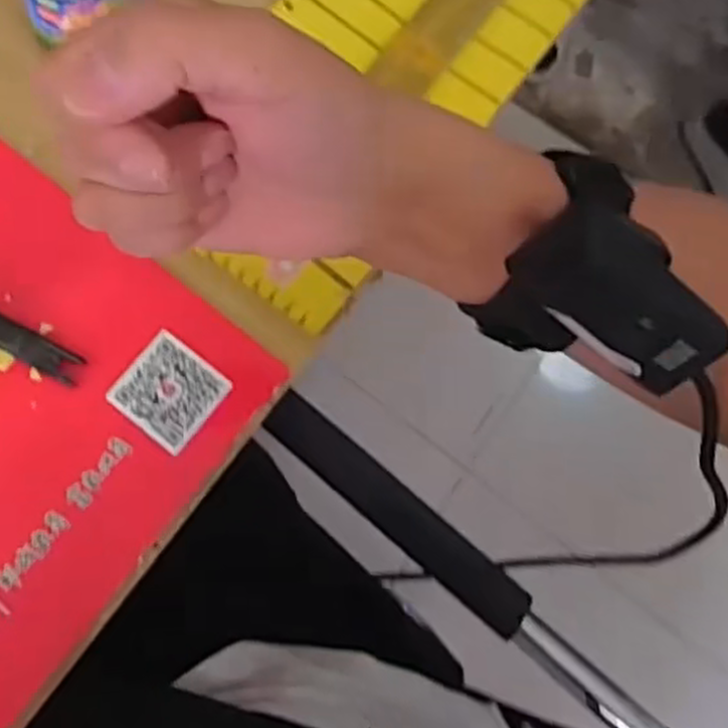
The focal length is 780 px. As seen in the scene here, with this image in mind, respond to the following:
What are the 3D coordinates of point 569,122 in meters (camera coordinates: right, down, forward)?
(0.340, -0.413, 1.356)

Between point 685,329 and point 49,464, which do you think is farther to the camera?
point 49,464

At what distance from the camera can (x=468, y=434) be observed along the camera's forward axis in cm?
129.5

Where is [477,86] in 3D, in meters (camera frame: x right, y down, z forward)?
(0.075, -0.188, 0.527)

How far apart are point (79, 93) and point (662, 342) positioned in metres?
0.195

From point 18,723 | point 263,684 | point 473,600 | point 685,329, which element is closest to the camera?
point 685,329

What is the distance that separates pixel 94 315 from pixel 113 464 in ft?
0.284

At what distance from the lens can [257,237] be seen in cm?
27.1

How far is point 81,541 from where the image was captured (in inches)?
16.13

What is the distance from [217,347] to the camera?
449 millimetres

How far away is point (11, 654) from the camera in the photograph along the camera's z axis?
1.280 feet

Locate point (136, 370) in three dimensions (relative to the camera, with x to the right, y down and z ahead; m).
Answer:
(-0.131, 0.004, 0.436)

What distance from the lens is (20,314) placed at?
428mm

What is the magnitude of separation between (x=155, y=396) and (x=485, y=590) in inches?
10.87

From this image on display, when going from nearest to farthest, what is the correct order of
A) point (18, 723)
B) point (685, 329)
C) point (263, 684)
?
1. point (685, 329)
2. point (18, 723)
3. point (263, 684)

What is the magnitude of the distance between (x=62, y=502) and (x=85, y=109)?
27.2cm

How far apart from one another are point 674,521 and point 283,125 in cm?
103.7

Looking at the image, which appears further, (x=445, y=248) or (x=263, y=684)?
(x=263, y=684)

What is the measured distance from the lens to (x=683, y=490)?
1125 mm

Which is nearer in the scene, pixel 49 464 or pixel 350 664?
pixel 49 464

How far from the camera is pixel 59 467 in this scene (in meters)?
0.415

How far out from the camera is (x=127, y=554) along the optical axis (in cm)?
41.5

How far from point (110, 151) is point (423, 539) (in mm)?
426
